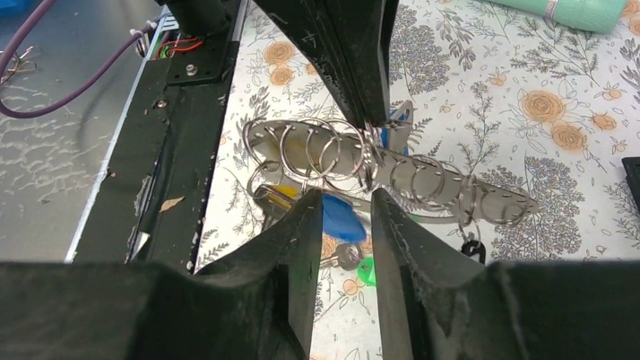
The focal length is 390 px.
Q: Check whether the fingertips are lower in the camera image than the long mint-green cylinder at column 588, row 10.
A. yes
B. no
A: A. yes
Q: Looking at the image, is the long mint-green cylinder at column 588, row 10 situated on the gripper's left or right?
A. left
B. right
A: B. right
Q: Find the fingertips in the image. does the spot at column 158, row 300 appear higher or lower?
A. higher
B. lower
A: B. lower
